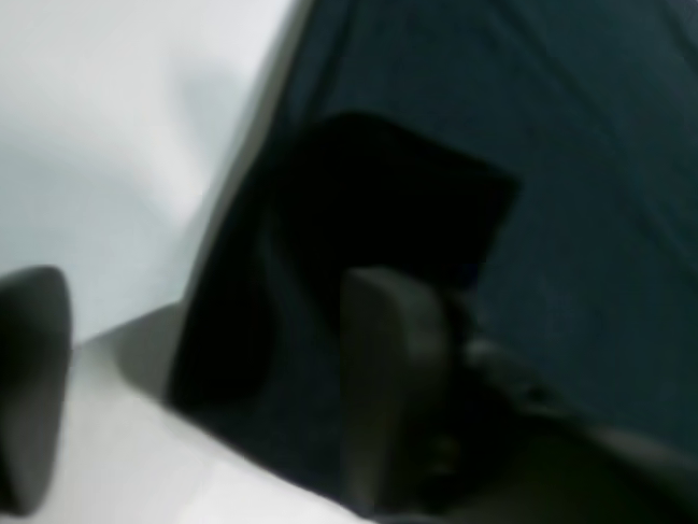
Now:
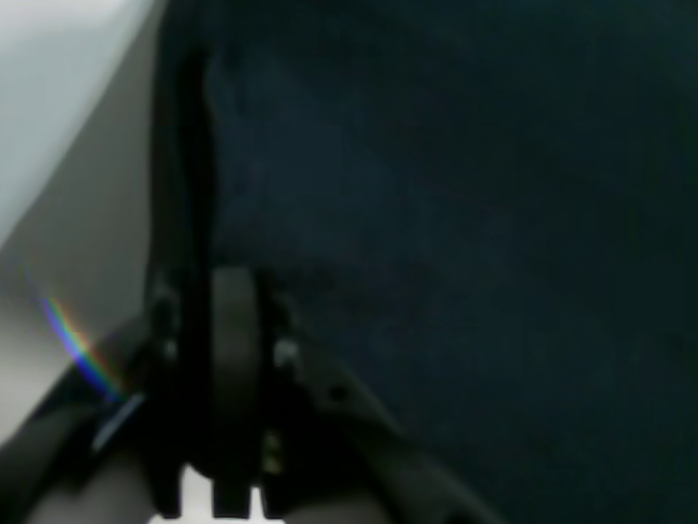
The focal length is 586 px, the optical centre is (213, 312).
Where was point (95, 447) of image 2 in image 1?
on the gripper
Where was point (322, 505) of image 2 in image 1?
on the gripper
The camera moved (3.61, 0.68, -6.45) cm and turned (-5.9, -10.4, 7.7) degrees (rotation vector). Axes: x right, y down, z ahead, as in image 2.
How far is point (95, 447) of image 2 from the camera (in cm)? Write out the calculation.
Same point in image 1: it moves with the camera, so can't triangulate
Depth ≈ 7.6 cm
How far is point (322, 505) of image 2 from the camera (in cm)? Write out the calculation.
Same point in image 1: it moves with the camera, so can't triangulate
Depth ≈ 8.1 cm
